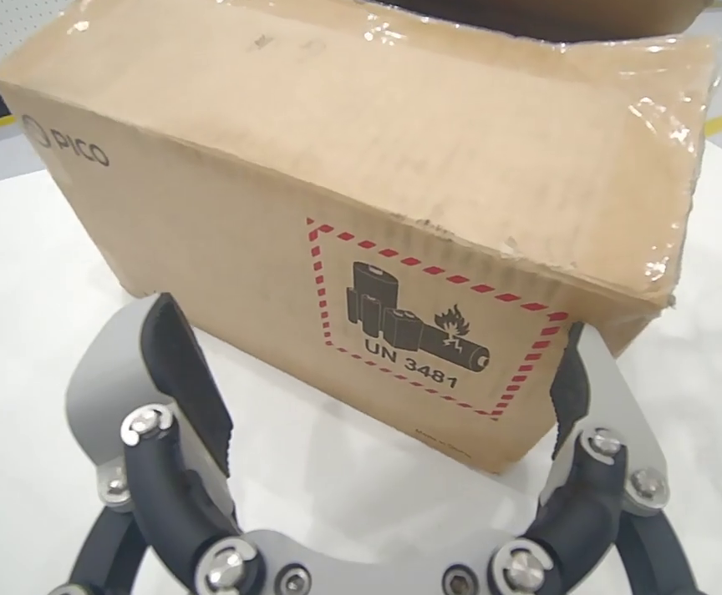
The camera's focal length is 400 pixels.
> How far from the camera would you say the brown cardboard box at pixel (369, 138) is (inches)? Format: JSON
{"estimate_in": 5.6}
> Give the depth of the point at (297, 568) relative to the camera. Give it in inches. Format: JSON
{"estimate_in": 2.5}
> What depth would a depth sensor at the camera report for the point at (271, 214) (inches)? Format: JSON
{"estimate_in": 6.0}
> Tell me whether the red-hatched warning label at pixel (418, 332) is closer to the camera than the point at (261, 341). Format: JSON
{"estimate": true}
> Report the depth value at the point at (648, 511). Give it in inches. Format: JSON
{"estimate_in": 2.9}
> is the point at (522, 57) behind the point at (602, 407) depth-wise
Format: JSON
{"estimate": true}
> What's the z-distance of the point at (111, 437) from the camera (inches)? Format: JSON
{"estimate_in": 3.3}
